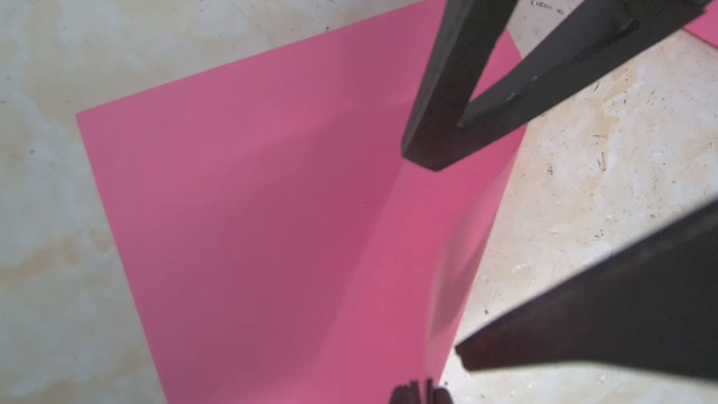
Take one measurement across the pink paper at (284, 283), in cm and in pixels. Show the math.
Physical span ~ 15.5 cm
Opposite edges: (144, 329), (496, 215)
Span in the image = sqrt((496 - 144)**2 + (329 - 215)**2) = 370 px
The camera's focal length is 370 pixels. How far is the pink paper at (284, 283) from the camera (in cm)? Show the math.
Distance from the camera = focal length * physical span / span in the image = 370 * 15.5 / 370 = 15.5 cm
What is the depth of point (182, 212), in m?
0.156
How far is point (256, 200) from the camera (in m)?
0.158
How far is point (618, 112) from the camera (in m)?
0.175
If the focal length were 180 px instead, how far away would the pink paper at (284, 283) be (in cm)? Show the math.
Distance from the camera = focal length * physical span / span in the image = 180 * 15.5 / 370 = 7.5 cm
